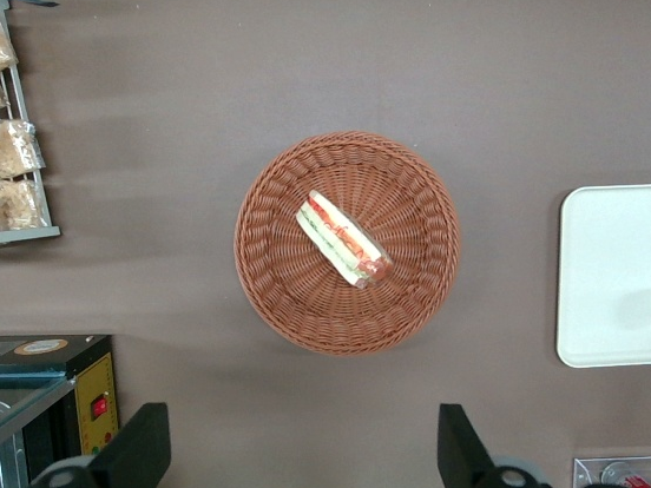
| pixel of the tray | [622, 258] |
